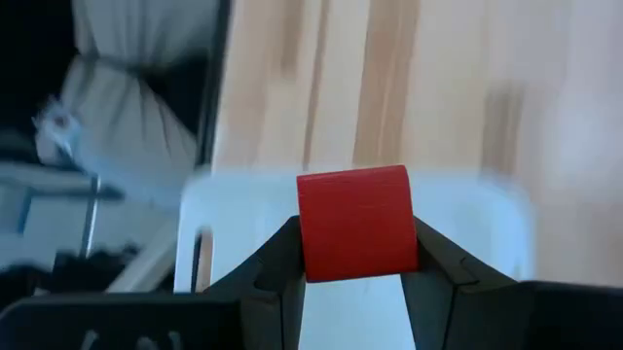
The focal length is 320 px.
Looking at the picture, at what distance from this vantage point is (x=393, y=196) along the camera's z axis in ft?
0.271

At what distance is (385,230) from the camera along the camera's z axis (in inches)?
3.23

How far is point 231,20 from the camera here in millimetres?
305

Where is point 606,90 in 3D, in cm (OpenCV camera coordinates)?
(17.2, -5.1, 18.5)

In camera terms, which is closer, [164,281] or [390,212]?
[390,212]

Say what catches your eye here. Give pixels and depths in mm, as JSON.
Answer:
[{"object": "red block", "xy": [357, 223], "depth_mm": 82}, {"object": "white tray", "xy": [243, 203], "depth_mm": 203}]

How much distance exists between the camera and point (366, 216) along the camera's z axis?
3.25 inches

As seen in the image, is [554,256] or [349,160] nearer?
[554,256]

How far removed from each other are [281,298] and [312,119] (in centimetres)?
20.7

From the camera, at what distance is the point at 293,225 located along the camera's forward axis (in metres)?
0.097

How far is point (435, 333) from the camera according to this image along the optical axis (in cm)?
7.1

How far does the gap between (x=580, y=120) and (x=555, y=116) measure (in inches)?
0.51

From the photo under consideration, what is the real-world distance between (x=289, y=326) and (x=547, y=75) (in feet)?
0.716

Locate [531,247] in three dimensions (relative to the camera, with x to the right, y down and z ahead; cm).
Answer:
(13.5, 4.4, 19.5)

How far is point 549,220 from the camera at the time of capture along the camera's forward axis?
19.2 cm

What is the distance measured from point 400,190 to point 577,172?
0.564 ft

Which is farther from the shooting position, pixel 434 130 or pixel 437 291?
pixel 434 130

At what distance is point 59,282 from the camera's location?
0.360m
